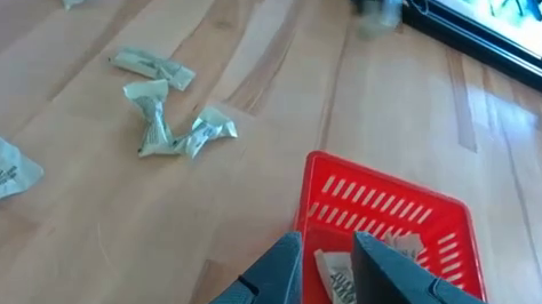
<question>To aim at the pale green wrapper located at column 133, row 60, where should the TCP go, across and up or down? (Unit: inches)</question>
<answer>left 5.3 in and up 1.9 in</answer>
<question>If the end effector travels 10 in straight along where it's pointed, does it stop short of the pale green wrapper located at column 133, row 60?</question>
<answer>nope</answer>
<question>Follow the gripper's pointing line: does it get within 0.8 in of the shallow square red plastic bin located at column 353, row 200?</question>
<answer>nope</answer>
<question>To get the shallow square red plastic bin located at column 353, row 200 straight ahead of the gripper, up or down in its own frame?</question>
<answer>down</answer>
